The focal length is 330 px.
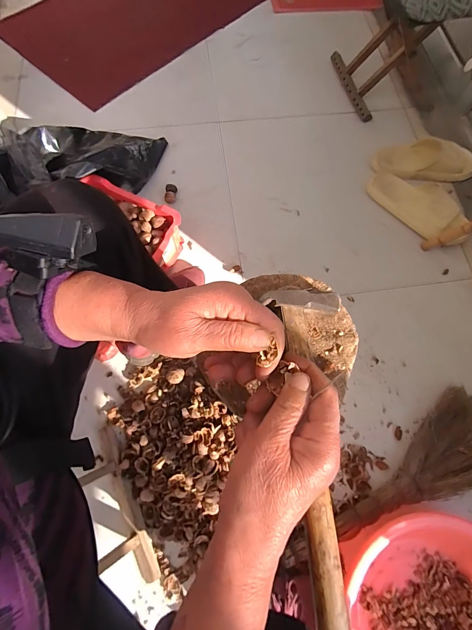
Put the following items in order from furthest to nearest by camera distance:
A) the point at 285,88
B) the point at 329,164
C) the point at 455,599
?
the point at 285,88 → the point at 329,164 → the point at 455,599

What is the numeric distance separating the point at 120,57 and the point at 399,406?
1.351 meters

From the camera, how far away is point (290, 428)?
0.731ft

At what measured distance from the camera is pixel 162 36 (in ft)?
3.278

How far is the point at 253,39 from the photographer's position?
42.53 inches

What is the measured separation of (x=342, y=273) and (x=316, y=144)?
1.383ft

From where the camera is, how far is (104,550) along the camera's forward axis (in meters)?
0.629

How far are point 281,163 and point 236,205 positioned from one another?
0.670 ft

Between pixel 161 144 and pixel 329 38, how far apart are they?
0.750 m

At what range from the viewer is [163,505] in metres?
0.649

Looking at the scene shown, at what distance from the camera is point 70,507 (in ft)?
1.017

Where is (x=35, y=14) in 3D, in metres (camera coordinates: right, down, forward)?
(-0.693, -1.046, 1.089)

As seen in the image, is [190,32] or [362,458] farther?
[190,32]

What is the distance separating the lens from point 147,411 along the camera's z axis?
709 millimetres

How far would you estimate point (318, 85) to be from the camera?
3.327 ft

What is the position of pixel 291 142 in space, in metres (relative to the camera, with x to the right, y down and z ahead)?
(0.170, -0.525, 0.944)

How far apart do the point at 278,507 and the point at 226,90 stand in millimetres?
1152

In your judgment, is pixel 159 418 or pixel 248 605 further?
pixel 159 418

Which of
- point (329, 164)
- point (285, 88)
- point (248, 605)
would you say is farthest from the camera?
point (285, 88)

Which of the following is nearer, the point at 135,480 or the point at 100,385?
the point at 135,480

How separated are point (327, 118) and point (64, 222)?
3.268 ft

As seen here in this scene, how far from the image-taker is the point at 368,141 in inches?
37.32

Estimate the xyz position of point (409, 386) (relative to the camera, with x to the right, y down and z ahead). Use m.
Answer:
(0.400, 0.161, 0.746)
